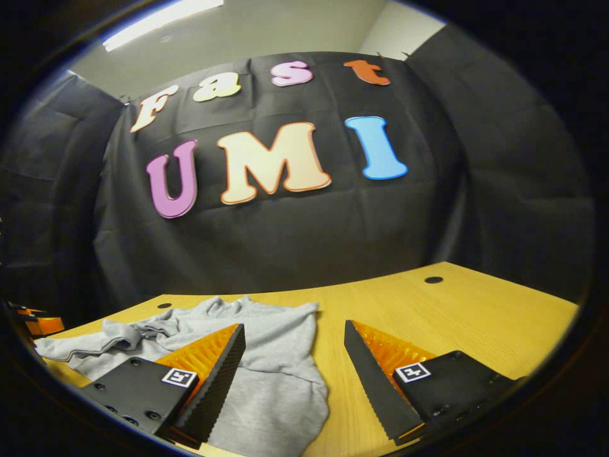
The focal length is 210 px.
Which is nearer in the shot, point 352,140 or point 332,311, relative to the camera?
point 332,311

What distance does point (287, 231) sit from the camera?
0.685 metres

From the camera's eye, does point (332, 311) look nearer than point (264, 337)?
No

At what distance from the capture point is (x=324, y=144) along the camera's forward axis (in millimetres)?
677

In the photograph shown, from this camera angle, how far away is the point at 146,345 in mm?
246

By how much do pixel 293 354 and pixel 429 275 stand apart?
21.37 inches

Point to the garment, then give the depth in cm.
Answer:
[267, 369], 22.6 cm

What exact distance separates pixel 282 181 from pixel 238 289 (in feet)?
1.525

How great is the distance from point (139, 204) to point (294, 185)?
2.247ft

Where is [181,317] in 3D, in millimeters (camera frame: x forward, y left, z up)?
(427, 329, -271)

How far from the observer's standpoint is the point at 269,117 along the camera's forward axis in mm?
674

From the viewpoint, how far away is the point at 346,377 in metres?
0.201

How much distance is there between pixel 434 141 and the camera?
674 mm

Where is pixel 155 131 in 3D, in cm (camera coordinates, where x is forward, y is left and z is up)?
(65.0, 67.7, 52.4)

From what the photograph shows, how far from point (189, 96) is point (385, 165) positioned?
953 mm

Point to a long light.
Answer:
(166, 16)

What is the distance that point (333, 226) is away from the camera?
0.685 m

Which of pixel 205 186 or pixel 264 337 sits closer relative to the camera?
pixel 264 337

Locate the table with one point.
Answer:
(457,318)

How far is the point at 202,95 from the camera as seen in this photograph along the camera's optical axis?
0.667 metres
